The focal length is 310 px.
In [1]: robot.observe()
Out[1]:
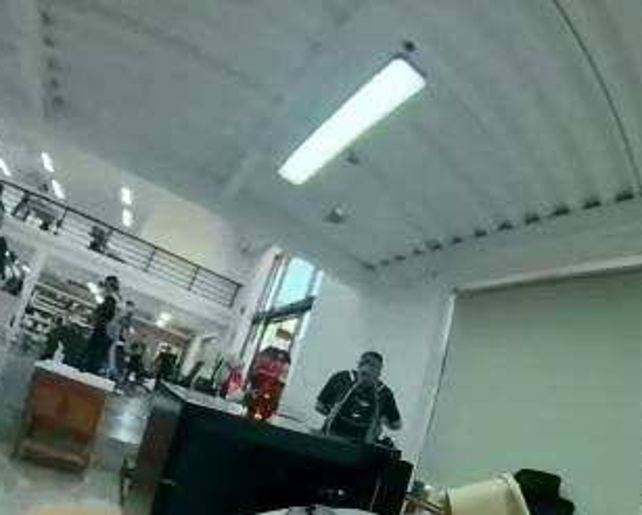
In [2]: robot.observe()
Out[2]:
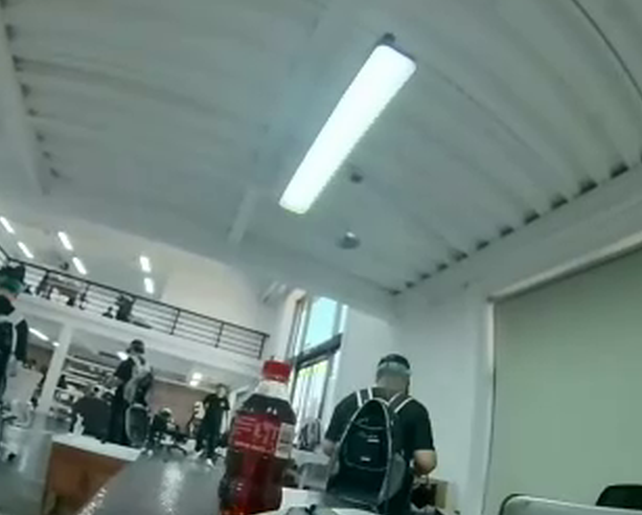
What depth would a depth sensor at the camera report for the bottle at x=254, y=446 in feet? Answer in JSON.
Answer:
{"value_ft": 0.8}
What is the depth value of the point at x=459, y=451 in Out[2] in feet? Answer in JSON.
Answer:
{"value_ft": 6.5}
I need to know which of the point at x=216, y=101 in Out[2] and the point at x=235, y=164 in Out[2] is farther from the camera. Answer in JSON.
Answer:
{"value": "point at x=235, y=164 in Out[2]"}
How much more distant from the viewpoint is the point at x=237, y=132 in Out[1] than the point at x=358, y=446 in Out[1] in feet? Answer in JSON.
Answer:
{"value_ft": 6.5}
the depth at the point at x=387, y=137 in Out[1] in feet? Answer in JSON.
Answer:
{"value_ft": 7.1}
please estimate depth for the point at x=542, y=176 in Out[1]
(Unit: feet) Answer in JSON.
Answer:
{"value_ft": 6.4}
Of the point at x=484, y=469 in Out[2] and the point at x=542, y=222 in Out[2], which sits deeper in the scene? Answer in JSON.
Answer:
{"value": "point at x=542, y=222 in Out[2]"}
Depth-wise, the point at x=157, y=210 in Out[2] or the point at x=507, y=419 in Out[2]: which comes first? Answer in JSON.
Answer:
{"value": "point at x=507, y=419 in Out[2]"}
